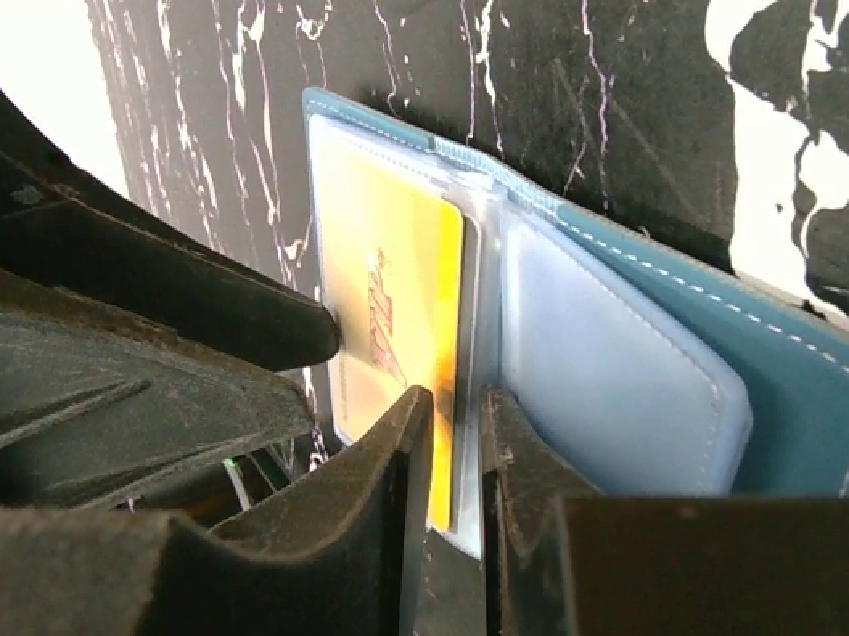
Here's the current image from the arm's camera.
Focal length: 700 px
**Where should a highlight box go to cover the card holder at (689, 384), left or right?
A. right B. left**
A

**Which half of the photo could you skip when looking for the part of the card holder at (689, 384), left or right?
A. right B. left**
B

